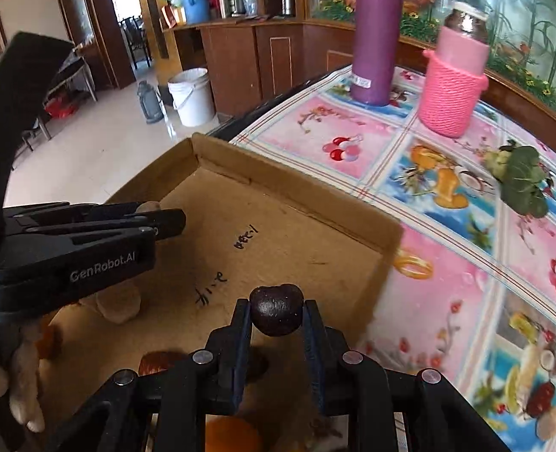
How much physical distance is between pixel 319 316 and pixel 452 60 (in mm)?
322

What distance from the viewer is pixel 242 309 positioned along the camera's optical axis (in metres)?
0.108

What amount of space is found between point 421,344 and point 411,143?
9.07 inches

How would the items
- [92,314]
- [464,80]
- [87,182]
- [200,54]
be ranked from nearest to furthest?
[92,314], [464,80], [87,182], [200,54]

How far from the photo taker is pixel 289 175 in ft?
0.633

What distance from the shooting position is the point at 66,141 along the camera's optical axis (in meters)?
2.004

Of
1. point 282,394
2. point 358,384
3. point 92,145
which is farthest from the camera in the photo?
point 92,145

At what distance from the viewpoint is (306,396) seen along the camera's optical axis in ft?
0.423

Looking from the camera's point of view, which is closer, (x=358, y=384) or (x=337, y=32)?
(x=358, y=384)

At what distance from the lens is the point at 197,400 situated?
0.187 feet

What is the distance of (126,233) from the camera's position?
9.8cm

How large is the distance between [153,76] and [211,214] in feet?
11.684

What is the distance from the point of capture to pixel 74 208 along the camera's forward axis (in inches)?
5.46

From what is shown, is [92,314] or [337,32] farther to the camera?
[337,32]

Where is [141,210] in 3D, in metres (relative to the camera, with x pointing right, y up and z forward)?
(-0.099, 0.012, 0.173)

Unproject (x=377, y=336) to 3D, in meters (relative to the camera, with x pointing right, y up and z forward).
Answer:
(0.065, -0.071, 0.152)

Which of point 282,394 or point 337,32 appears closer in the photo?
point 282,394

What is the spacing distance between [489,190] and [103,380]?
1.335 ft

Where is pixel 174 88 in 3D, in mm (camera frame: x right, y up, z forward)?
(-699, 947, 1510)

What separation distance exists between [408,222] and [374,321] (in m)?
0.093

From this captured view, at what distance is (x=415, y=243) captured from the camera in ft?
0.630

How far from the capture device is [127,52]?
2.486 metres

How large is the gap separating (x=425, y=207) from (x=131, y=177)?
5.496 feet
